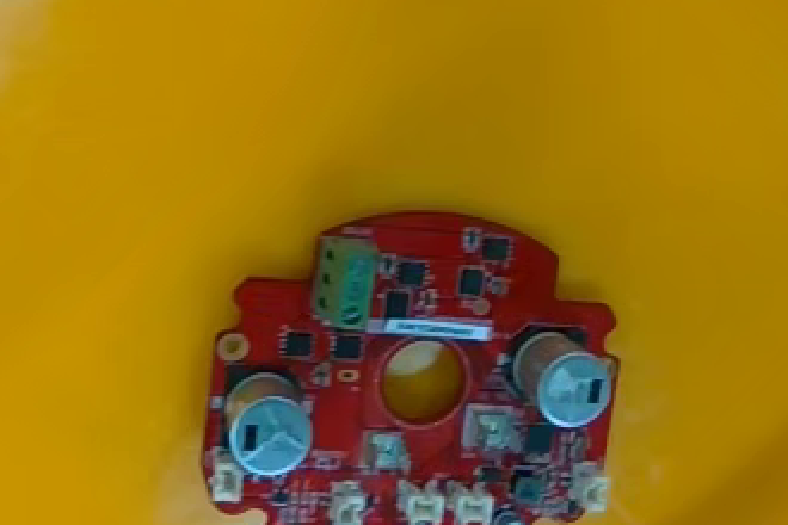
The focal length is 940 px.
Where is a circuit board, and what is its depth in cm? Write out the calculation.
Location: (407, 414)
Endpoints: (210, 395), (607, 430)
Apparent size = √((607 − 210)² + (430 − 395)²) = 399 px
True size ≈ 9.1 cm
Depth = focal length × true size ÷ apparent size = 940 × 9.1 ÷ 399 = 21.4 cm
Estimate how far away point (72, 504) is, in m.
0.208
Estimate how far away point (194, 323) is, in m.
0.200
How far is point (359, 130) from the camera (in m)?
0.194
